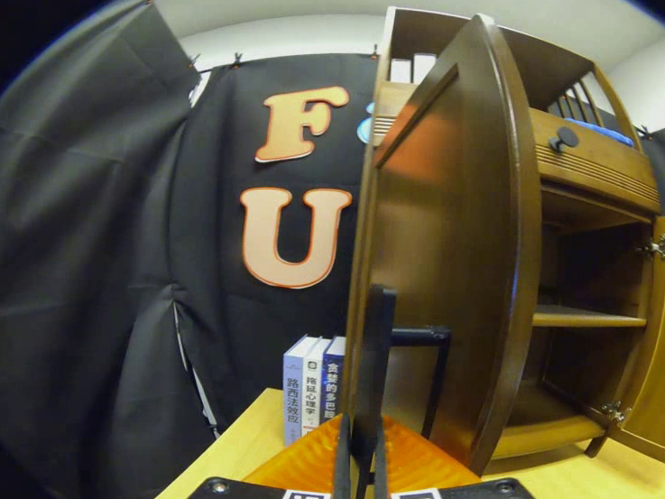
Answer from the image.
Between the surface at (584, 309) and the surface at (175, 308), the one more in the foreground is the surface at (584, 309).
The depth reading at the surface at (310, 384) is forty-three centimetres.
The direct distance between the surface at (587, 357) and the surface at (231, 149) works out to one hundred seventeen centimetres.
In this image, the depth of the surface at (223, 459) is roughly thirty-five centimetres.
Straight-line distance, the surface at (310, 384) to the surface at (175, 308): fifty-six centimetres.
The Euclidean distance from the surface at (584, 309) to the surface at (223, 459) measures eighty centimetres.
